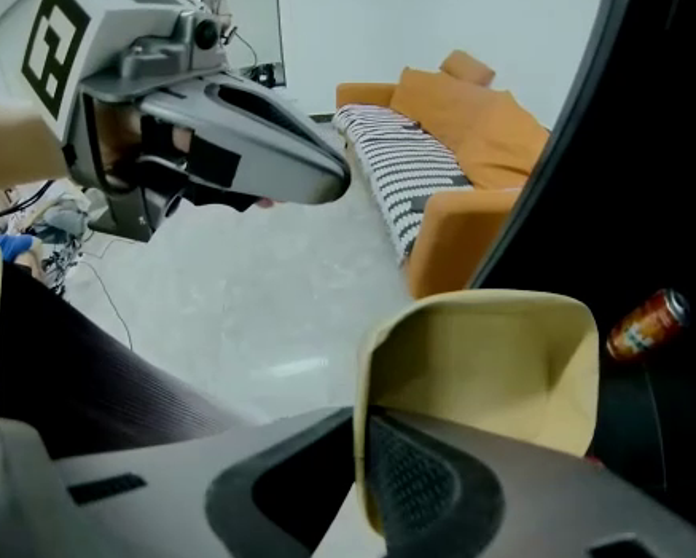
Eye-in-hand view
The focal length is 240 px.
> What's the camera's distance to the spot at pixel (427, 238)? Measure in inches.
23.8 in
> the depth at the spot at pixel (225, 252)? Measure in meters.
1.179 m
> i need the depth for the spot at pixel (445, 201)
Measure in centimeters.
53.2 cm
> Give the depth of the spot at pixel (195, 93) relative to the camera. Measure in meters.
0.091 m
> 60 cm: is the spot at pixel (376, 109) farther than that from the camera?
yes
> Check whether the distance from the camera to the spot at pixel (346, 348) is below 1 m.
yes
